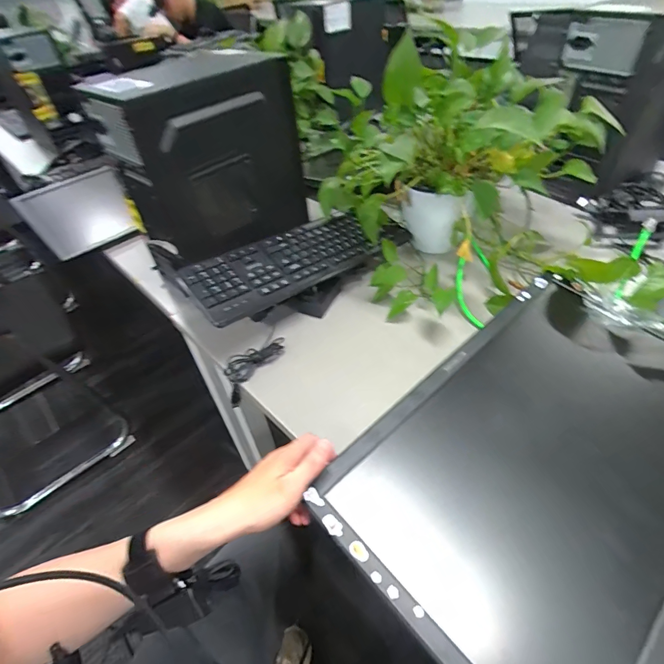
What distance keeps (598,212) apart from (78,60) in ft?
8.738

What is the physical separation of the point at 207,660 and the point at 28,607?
0.254m

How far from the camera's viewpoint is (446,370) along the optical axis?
1.790ft

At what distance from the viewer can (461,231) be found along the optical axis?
0.752 metres

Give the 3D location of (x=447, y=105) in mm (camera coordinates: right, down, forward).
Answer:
(171, -335, 592)

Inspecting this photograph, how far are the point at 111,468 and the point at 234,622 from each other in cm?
96.6

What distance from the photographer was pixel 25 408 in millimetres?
1503

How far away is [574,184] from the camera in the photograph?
906mm

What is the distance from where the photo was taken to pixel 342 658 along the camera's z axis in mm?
760

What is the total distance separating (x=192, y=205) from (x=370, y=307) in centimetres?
34.5

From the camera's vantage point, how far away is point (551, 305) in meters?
0.655

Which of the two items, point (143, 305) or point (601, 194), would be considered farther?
point (143, 305)

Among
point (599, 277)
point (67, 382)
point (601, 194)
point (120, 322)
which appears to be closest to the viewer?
point (599, 277)

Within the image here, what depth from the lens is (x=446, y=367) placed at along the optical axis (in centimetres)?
54.8

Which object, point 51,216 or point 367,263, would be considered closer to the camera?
point 367,263

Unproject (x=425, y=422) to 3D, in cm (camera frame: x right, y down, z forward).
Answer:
(11.8, 11.5, 50.5)

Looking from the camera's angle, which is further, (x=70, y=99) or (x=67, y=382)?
(x=67, y=382)

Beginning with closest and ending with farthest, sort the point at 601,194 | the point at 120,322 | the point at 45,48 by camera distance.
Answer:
the point at 601,194
the point at 45,48
the point at 120,322

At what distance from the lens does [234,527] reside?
0.388 m

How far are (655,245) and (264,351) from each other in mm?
799

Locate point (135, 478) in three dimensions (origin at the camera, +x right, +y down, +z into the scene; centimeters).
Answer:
(-67.1, 50.0, 136.8)

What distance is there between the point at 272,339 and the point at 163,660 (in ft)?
1.457

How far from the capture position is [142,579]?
0.375 m
